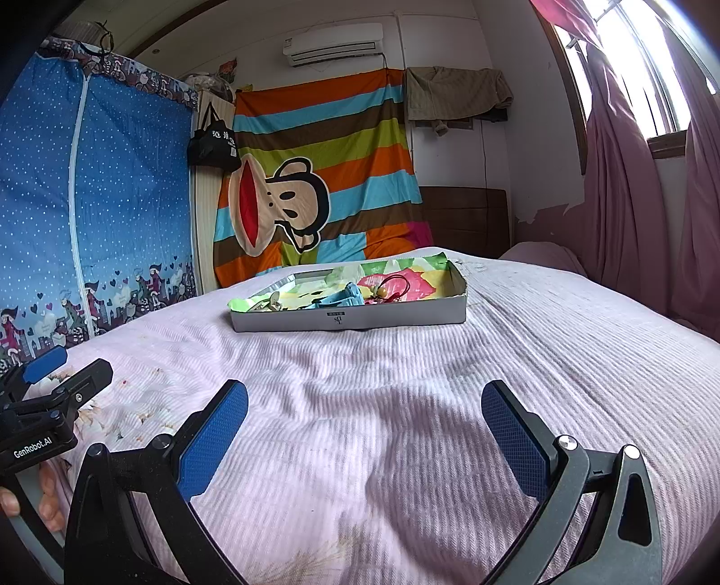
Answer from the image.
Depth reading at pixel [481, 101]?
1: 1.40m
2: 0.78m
1
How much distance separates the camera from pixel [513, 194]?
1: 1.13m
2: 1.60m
2
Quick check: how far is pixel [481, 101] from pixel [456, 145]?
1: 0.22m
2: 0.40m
2
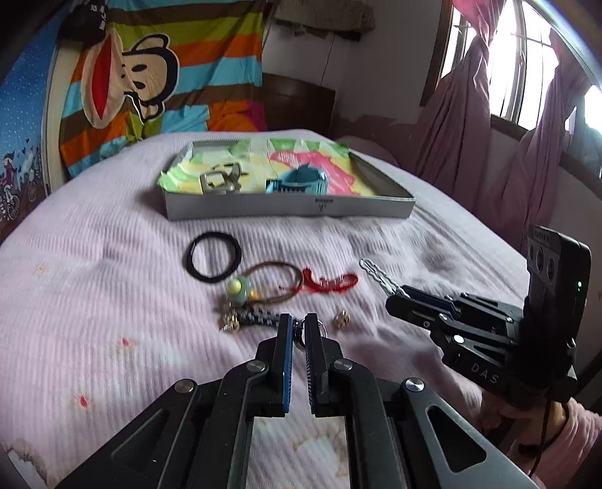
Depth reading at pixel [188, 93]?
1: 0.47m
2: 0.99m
2
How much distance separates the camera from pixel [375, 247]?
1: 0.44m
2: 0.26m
2
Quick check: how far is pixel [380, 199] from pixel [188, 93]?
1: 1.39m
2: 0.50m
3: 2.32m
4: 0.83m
1
